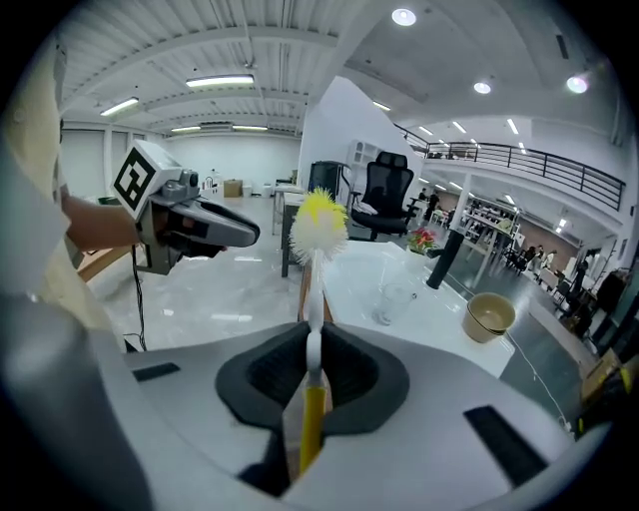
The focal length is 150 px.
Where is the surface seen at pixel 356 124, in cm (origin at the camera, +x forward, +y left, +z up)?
(299.6, -94.8, 308.3)

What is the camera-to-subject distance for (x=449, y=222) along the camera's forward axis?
170.71 inches

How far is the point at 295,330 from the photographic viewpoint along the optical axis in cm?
8.8

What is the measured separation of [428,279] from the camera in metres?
0.404

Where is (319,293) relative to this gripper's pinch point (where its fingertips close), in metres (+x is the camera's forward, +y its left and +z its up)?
(0.002, -0.008, 0.021)

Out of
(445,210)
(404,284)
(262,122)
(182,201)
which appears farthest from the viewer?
(445,210)

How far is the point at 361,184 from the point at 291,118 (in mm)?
2974

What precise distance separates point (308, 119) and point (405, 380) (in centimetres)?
374.4

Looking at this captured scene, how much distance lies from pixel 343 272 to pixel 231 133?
20.515 ft

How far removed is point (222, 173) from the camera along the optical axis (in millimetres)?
4465

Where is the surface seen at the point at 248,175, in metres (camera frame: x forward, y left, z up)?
(4.710, 2.460, 2.641)

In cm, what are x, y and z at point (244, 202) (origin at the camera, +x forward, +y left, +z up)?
(428.1, 228.8, 149.0)

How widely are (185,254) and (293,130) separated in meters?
5.830

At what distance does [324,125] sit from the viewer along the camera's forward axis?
2.734 m

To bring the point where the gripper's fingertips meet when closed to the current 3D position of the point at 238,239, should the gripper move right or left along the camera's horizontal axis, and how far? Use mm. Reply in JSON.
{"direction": "left", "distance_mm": 88}

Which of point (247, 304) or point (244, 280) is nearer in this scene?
point (247, 304)

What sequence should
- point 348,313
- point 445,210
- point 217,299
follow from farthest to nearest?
1. point 445,210
2. point 217,299
3. point 348,313

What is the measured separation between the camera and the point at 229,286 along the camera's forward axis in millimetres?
1294

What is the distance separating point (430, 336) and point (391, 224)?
1.216m

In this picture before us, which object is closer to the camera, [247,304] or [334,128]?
[247,304]

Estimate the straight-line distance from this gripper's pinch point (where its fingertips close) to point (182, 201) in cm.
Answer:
19.6

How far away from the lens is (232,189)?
447.0 cm

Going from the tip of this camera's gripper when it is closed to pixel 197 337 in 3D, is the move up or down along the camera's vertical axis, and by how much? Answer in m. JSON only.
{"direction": "down", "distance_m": 0.553}

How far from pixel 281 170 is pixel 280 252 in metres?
4.093

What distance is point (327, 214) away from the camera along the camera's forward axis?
0.142 metres

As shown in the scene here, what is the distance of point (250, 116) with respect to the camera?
347.7cm

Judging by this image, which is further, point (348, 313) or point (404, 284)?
point (404, 284)
